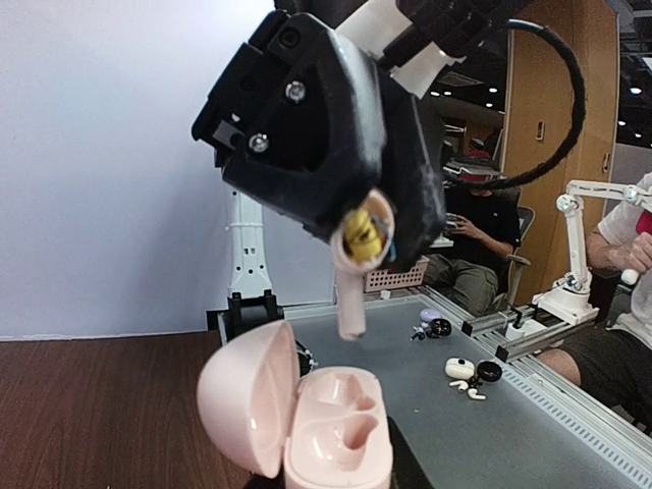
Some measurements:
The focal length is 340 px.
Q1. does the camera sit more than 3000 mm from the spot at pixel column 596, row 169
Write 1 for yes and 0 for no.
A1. 0

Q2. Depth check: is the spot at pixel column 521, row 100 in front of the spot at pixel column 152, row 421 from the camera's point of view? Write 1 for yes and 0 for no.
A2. 0

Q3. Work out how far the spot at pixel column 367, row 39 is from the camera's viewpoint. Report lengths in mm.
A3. 118 mm.

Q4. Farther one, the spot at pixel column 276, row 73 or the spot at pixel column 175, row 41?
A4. The spot at pixel column 175, row 41.

